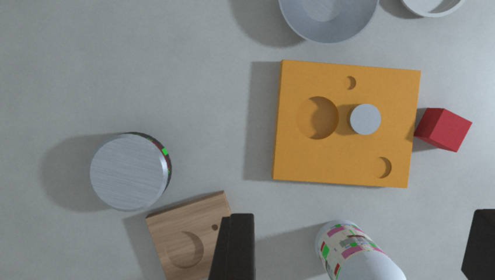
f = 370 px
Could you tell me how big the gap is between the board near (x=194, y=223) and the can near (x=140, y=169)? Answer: around 13 millimetres
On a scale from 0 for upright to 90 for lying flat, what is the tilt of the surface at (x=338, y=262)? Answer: around 0°
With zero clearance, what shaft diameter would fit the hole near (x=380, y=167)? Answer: around 25 millimetres
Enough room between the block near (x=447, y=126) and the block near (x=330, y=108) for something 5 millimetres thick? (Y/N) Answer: Y
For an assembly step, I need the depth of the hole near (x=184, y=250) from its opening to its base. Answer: around 6 millimetres
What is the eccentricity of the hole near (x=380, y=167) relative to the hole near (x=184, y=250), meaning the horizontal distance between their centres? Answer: around 241 millimetres
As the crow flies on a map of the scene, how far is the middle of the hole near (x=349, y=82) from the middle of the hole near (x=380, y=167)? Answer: around 102 millimetres
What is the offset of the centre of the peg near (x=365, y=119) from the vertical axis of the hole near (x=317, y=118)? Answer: around 49 millimetres
